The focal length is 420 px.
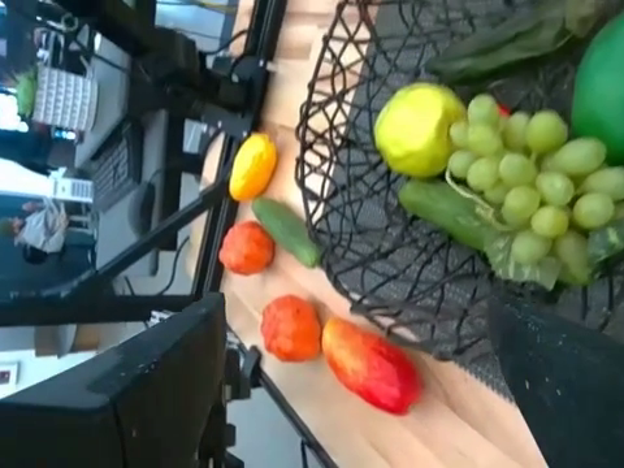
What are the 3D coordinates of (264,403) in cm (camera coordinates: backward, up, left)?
(-60.2, -24.2, 6.7)

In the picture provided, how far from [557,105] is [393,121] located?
4.64 inches

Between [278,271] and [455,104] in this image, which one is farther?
[278,271]

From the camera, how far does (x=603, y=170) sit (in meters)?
0.211

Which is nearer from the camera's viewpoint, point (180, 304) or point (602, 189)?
point (602, 189)

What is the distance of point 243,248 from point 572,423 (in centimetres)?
52.3

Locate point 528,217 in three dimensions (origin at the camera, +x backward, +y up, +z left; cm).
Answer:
(-23.1, 0.9, -12.1)

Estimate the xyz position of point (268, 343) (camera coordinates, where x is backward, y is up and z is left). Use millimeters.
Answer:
(-498, -129, 51)

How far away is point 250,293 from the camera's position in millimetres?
659

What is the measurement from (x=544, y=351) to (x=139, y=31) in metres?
0.571

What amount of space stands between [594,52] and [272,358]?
0.506 meters

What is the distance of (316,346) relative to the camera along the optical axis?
49.2cm

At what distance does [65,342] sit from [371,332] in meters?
6.230

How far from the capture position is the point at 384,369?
36.3 centimetres

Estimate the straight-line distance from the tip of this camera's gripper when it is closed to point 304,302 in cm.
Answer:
40.4

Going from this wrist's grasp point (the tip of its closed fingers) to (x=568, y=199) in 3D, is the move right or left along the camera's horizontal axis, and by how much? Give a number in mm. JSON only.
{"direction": "right", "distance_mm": 122}

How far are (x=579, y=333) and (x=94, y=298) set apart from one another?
2.247ft

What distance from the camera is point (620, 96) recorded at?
0.213m

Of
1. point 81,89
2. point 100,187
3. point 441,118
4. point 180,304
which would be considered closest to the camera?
point 441,118

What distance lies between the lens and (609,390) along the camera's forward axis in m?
0.067

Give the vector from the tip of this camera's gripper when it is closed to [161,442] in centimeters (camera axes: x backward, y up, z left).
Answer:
(3.6, -1.6, 4.0)

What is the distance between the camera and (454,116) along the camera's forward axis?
321mm

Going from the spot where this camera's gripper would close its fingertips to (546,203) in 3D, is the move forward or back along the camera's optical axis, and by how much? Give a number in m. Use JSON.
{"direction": "forward", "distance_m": 0.117}

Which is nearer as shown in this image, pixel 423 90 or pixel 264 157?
pixel 423 90

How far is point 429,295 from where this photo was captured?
1.107 ft

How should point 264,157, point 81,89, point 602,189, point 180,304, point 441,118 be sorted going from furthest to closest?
point 81,89 > point 180,304 > point 264,157 > point 441,118 > point 602,189

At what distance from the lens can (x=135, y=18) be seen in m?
0.511
